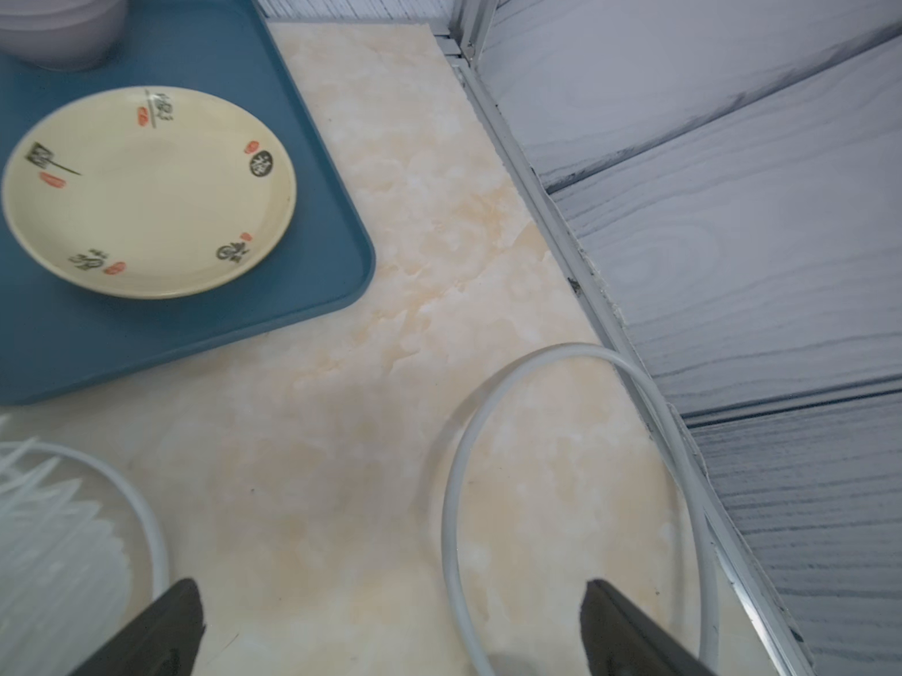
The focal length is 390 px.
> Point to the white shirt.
I can't spot any white shirt.
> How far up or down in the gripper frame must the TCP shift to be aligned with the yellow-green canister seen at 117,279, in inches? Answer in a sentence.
I can't spot any yellow-green canister.
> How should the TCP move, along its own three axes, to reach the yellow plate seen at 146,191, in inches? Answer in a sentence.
To bring the fingertips to the yellow plate seen at 146,191, the gripper must move 5.6in left, 2.7in up and 6.8in forward.
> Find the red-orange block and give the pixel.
I don't see the red-orange block anywhere in the frame.
